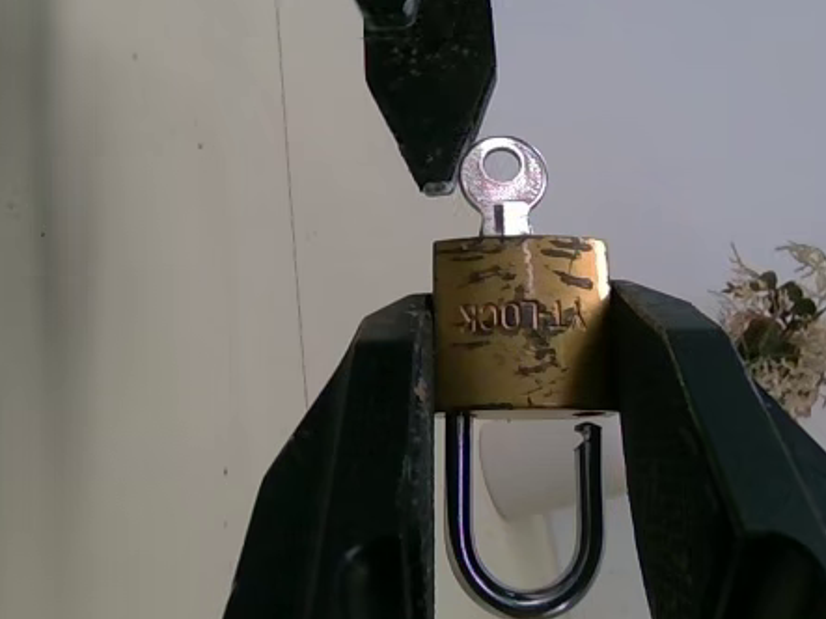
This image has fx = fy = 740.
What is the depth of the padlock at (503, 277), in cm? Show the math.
Actual size: about 2.3 cm
Opposite edges: (434, 280), (606, 274)
Size in pixels = sqrt((606 - 434)^2 + (280 - 274)^2) = 172 px
Depth = focal length * actual size / size in pixels = 740 * 2.3 / 172 = 9.9 cm
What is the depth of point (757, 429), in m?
0.07
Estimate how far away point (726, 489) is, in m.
0.06
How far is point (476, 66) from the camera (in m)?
0.12
